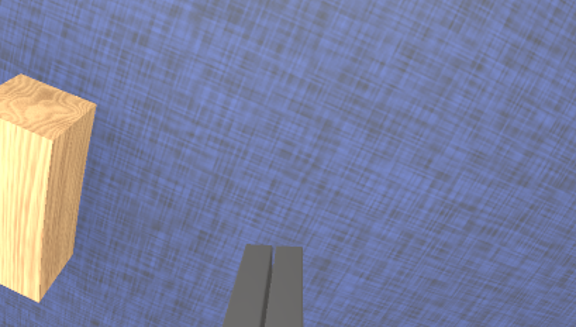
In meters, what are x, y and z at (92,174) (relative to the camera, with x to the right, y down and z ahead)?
(-0.089, 0.006, 0.218)

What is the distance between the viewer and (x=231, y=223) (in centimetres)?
22.2

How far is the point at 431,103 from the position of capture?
190 millimetres

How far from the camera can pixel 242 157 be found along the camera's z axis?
0.207 meters

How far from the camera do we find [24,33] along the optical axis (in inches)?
7.50

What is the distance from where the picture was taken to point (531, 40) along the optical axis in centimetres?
17.5

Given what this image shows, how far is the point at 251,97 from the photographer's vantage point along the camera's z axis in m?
0.195

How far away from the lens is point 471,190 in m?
0.206

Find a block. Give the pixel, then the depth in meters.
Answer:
(24, 182), 0.177 meters

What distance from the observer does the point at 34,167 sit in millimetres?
173
